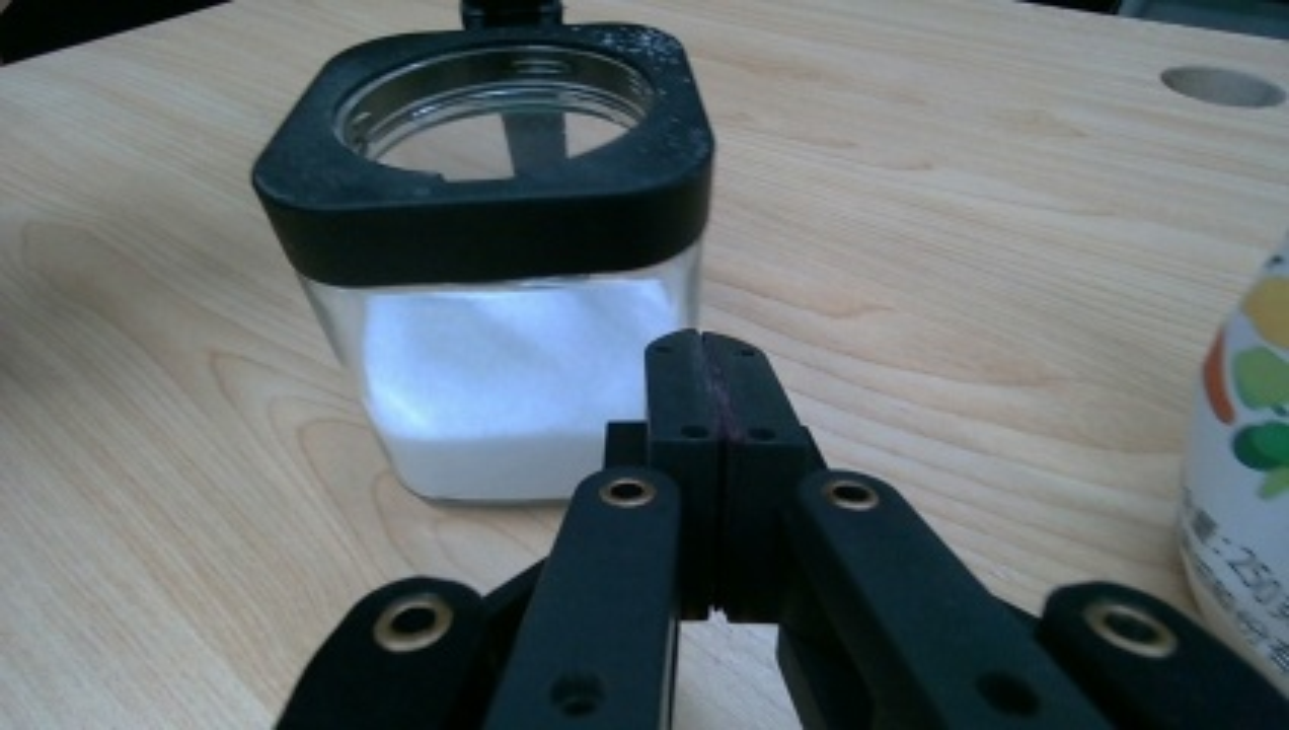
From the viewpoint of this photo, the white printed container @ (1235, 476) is 0.11 m away.
